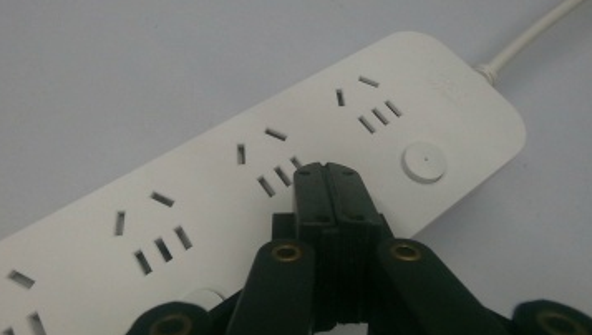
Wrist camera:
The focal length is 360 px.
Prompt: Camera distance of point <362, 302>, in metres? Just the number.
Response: 0.078

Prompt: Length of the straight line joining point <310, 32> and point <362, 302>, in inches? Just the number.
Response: 5.8

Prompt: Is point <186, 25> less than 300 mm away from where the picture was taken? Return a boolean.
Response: true

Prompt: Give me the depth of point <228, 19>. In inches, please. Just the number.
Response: 7.3

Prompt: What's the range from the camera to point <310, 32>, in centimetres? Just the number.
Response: 18.6

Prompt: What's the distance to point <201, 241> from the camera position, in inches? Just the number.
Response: 4.0

